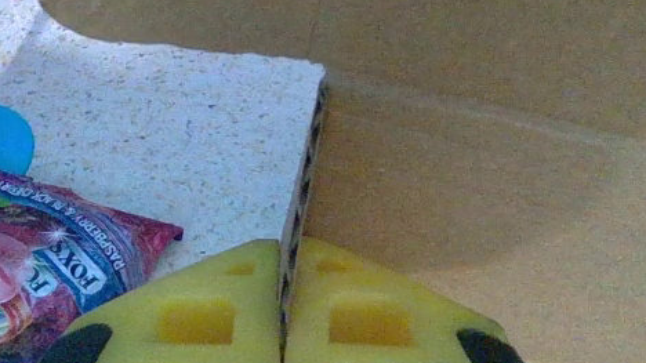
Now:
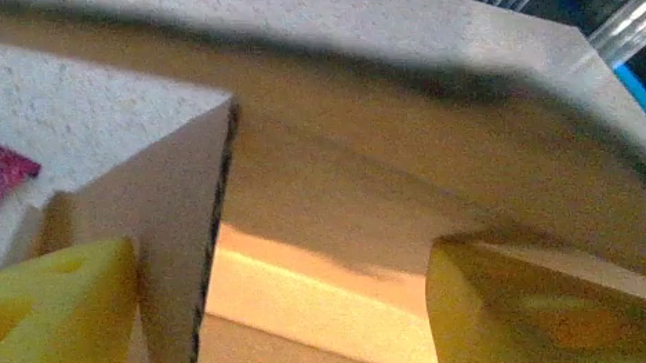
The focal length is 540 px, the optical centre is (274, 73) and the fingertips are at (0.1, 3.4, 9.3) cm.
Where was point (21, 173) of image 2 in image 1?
[163, 240]
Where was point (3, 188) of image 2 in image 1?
[149, 258]
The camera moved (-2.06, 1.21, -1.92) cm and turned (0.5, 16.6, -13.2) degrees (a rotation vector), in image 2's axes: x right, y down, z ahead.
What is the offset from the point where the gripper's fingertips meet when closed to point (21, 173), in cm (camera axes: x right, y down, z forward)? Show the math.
Match in image 1: (163, 240)
Lens distortion: small
Corrected for the turn = (163, 240) rotated by (-0.5, -16.6, 13.2) degrees = (-58, 213)
Parallax in x = -58 - 21 = -79 px
Pixels from centre = -58 - 274 = -332 px
Depth = (focal length * move right - pixels from centre * move ahead) / parallax = (540 * (-2.06) - (-332) * (-1.92)) / (-79) = (-1112.4 - 637.44) / (-79) = -1749.84 / (-79) = 22.1 cm
Right of the camera = (x - centre x) * depth / focal length = (21 - 274) * 22.1 / 540 = -10.4 cm
Down from the camera = (y - centre y) * depth / focal length = (173 - 73) * 22.1 / 540 = 4.1 cm
Offset = (right, down, depth) - fingertips = (-10.4, 4.1, 22.1) - (0.1, 3.4, 9.3) = (-10.5, 0.7, 12.8) cm
Would closing now pinch that exact spot? no
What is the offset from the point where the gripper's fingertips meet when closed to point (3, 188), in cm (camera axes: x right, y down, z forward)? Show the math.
Match in image 1: (149, 258)
Lens distortion: small
Corrected for the turn = (149, 258) rotated by (-0.5, -16.6, 13.2) degrees = (-80, 231)
Parallax in x = -80 - 3 = -83 px
Pixels from centre = -80 - 274 = -354 px
Depth = (focal length * move right - pixels from centre * move ahead) / parallax = (540 * (-2.06) - (-354) * (-1.92)) / (-83) = (-1112.4 - 679.68) / (-83) = -1792.08 / (-83) = 21.6 cm
Right of the camera: about -11.0 cm
Down from the camera: about 4.6 cm
Offset = (right, down, depth) - fingertips = (-11.0, 4.6, 21.6) - (0.1, 3.4, 9.3) = (-11.1, 1.2, 12.3) cm
Would closing now pinch that exact spot? no
